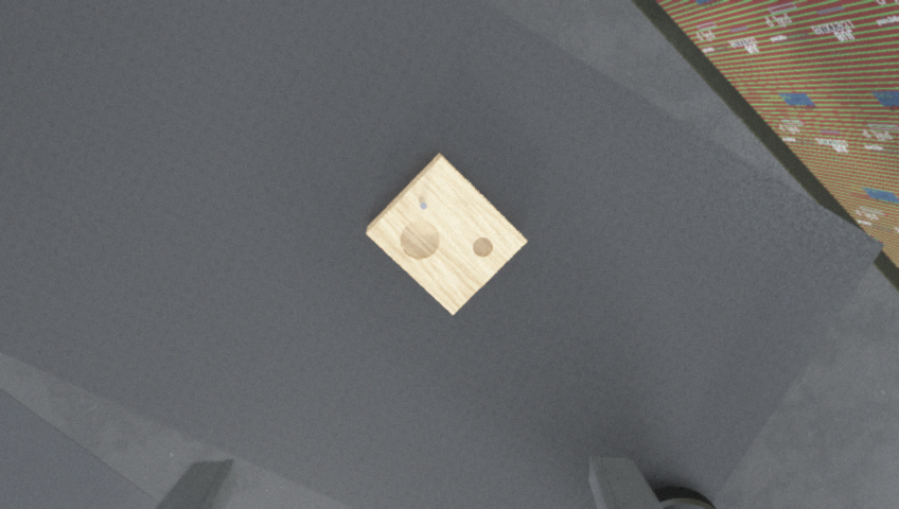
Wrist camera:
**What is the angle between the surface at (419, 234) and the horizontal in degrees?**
approx. 0 degrees

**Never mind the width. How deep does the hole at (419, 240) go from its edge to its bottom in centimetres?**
approx. 0.8 cm

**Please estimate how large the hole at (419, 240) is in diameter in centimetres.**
approx. 2.7 cm

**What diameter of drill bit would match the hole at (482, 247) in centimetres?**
approx. 1.4 cm

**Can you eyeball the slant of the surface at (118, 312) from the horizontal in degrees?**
approx. 0 degrees

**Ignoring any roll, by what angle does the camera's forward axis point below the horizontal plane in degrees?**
approx. 77 degrees

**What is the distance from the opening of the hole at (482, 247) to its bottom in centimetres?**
approx. 0.7 cm

